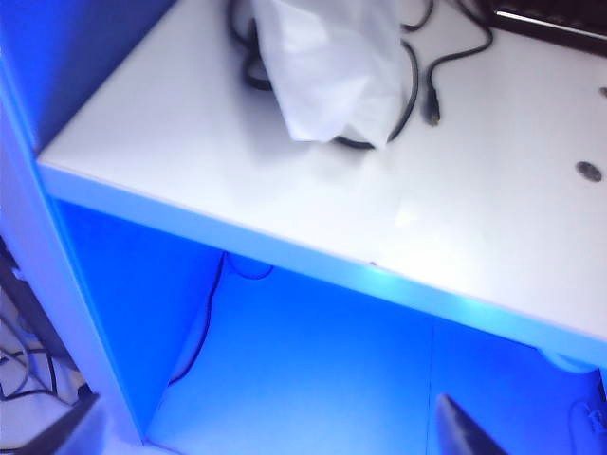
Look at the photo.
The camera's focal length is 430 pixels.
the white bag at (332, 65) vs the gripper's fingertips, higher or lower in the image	Higher.
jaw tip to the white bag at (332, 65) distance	7.6 inches.
